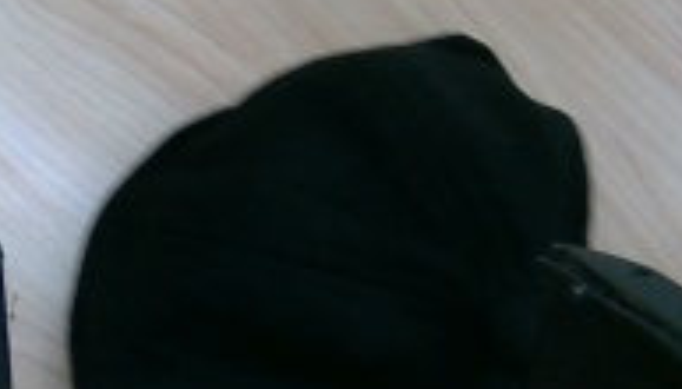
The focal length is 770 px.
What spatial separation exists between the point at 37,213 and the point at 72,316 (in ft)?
0.14

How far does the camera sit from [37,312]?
0.755 feet

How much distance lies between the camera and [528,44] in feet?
1.08

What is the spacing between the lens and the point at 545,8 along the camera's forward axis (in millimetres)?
338

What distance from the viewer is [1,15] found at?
0.26 metres

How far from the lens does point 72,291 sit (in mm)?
236

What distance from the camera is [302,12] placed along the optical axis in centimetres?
29.8

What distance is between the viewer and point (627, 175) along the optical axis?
0.33 m

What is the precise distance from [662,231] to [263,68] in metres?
0.17

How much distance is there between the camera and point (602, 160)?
0.32 metres

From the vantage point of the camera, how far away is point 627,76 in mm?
341

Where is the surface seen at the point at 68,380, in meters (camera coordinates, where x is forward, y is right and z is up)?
(0.227, -0.085, -0.058)

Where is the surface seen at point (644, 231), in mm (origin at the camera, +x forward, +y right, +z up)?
(320, 115, -15)

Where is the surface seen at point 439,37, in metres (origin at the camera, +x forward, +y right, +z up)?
(0.310, 0.036, 0.060)

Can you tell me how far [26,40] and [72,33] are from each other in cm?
1.6
